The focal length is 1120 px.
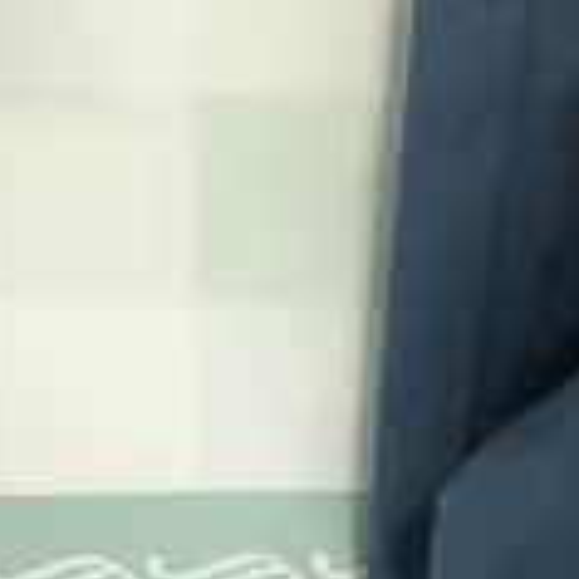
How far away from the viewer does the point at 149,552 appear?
0.257m

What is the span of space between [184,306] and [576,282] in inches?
3.29

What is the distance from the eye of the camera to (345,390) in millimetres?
250

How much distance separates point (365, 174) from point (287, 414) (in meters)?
0.055

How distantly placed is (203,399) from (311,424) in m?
0.025

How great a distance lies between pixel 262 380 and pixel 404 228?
4.5 cm

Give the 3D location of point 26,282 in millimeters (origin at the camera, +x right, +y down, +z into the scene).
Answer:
(-55, -1, 235)

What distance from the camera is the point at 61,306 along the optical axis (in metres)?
0.237

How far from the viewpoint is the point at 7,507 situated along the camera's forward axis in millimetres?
251

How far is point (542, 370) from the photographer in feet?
0.805

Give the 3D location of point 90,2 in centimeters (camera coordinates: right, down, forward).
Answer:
(-3.8, -5.4, 22.2)

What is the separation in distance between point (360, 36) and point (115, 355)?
3.27 inches

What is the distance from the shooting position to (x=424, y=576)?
0.256 metres

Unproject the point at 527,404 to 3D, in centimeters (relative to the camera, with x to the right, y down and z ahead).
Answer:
(5.3, 2.6, 24.8)

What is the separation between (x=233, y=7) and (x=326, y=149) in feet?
0.109

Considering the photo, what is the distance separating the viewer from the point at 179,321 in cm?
24.1

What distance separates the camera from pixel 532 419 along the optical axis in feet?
0.779

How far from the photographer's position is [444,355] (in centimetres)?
24.3
